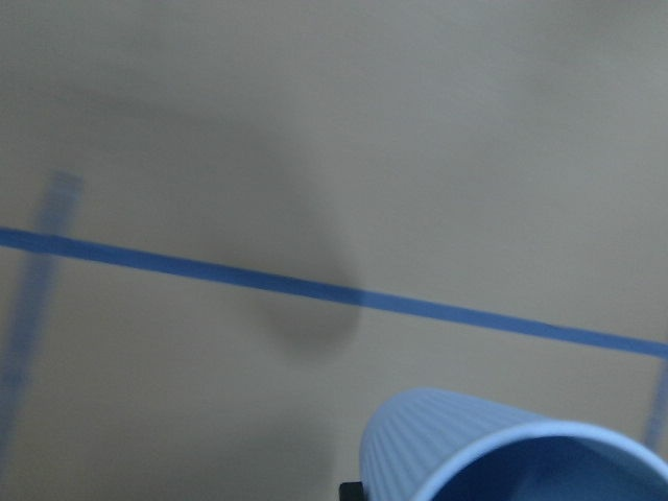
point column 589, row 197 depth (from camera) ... 12.5 in
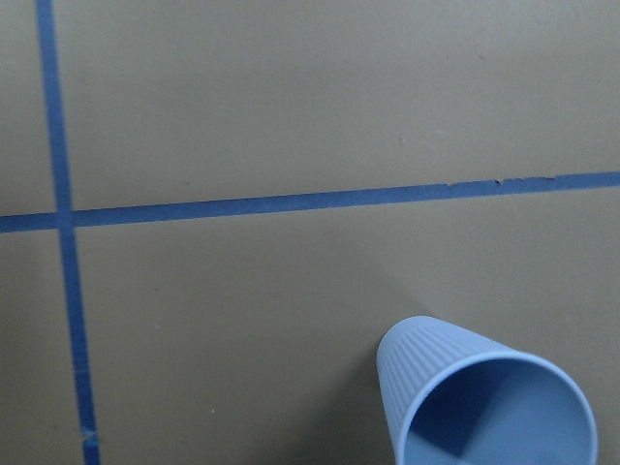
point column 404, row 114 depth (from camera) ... 10.9 in
